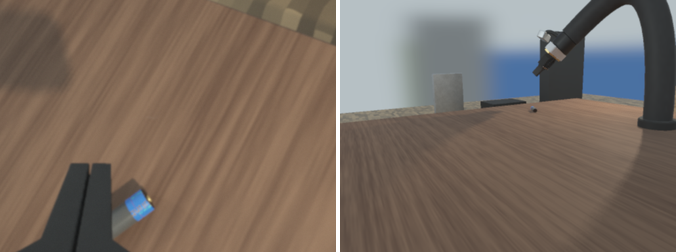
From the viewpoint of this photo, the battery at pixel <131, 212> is twenty-two centimetres away.
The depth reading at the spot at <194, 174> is twenty-four centimetres.
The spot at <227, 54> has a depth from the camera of twenty-five centimetres.
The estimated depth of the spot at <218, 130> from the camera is twenty-four centimetres.
